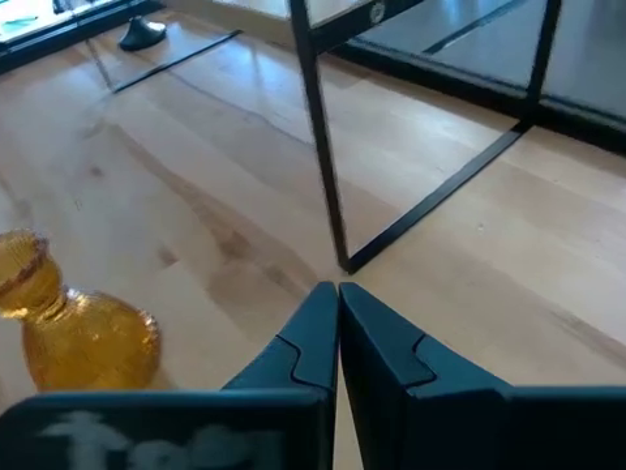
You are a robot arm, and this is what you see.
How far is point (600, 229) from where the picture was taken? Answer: Around 26.0 cm.
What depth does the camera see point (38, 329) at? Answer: Around 20.1 cm.
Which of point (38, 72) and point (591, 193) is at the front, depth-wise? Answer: Point (591, 193).
